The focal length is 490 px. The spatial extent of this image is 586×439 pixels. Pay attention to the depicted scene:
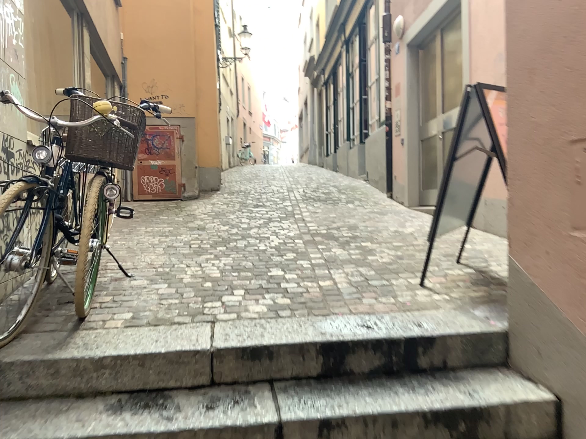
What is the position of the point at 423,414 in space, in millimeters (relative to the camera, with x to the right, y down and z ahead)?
(475, 682, 1721)

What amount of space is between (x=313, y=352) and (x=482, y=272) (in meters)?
1.61

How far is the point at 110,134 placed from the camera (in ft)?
7.61

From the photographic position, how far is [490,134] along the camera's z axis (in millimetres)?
2631

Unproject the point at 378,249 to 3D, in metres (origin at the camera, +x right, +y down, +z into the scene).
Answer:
(0.71, 0.24, 3.91)

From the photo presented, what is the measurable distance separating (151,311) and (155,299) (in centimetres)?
19

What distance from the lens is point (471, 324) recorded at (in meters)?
2.20

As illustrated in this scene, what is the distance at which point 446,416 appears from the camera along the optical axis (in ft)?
5.70

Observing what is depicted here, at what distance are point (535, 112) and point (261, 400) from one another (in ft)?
4.87

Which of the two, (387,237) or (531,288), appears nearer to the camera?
(531,288)

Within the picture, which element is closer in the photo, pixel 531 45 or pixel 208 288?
pixel 531 45

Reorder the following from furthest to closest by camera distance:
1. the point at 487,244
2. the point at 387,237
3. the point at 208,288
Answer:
the point at 387,237, the point at 487,244, the point at 208,288

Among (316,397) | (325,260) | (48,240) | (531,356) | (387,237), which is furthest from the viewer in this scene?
(387,237)

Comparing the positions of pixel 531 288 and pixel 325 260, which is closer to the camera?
pixel 531 288

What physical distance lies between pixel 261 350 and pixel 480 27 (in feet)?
12.6

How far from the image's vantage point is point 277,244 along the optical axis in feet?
13.6

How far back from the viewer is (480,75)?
14.5ft

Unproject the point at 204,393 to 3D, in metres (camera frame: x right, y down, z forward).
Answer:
(-0.33, 0.67, 1.89)

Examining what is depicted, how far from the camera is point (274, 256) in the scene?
12.2 feet

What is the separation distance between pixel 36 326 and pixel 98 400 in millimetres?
623

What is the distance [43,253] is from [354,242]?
2.59 meters

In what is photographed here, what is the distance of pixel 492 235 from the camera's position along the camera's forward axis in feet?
13.4

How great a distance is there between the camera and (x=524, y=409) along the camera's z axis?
5.72 feet
